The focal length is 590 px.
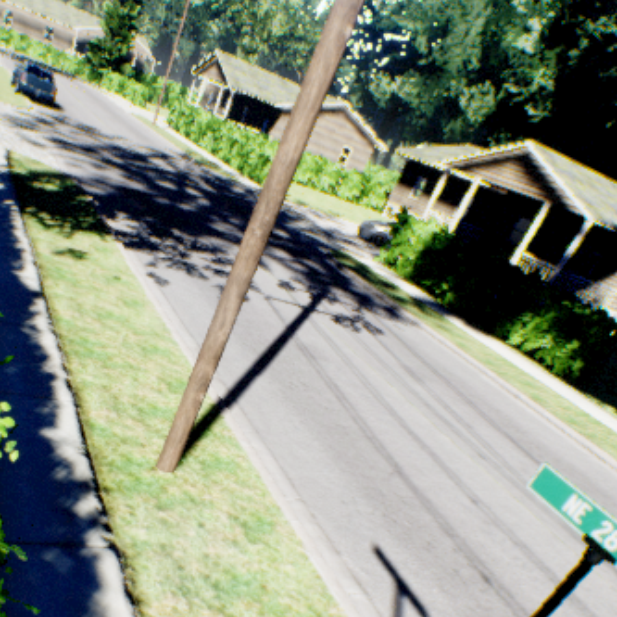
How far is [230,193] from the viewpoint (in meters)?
27.8

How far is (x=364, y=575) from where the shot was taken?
577 cm

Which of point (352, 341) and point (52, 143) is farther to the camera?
point (52, 143)

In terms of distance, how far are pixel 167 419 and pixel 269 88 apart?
175 feet

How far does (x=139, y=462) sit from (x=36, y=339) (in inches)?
102

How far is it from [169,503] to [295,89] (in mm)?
58054

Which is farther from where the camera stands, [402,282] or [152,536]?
[402,282]

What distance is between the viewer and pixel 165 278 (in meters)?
12.2

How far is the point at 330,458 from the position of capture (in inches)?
308

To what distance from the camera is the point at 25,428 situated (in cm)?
534

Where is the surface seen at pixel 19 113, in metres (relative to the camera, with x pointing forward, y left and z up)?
(25.07, 12.33, 8.23)

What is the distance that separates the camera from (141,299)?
10.1 meters

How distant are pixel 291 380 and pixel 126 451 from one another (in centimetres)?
436

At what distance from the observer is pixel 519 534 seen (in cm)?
809

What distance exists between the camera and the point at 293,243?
22.1 meters

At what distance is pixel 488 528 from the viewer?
7.85 meters

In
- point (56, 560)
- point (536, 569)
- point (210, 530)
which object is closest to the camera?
point (56, 560)

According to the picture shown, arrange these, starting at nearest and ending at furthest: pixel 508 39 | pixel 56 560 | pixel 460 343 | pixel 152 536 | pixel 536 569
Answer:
pixel 56 560
pixel 152 536
pixel 536 569
pixel 460 343
pixel 508 39

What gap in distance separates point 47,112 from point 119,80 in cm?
3622

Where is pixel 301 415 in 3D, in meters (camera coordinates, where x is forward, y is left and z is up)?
(8.68, 0.13, -1.58)

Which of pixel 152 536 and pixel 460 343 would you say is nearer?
pixel 152 536

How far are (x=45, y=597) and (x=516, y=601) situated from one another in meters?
5.12

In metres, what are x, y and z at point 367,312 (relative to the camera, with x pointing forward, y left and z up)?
(16.76, -1.47, -0.19)
